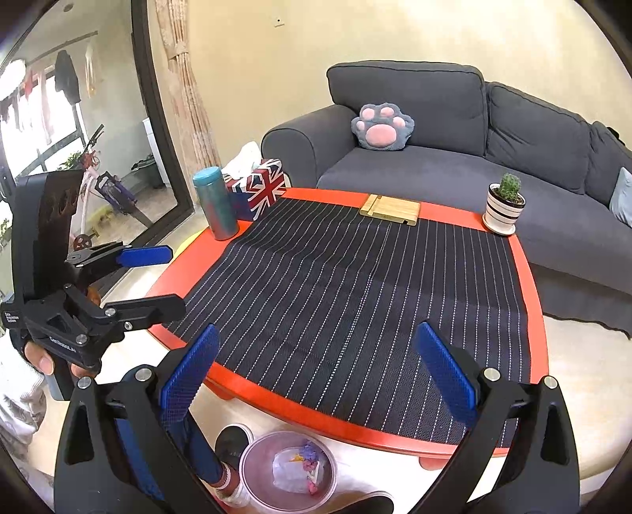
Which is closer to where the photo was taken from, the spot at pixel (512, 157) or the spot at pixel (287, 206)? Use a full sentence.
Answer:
Weighing the spot at pixel (512, 157) against the spot at pixel (287, 206) for camera distance, the nearer is the spot at pixel (287, 206).
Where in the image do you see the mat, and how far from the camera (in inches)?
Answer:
(355, 301), 14.0 inches
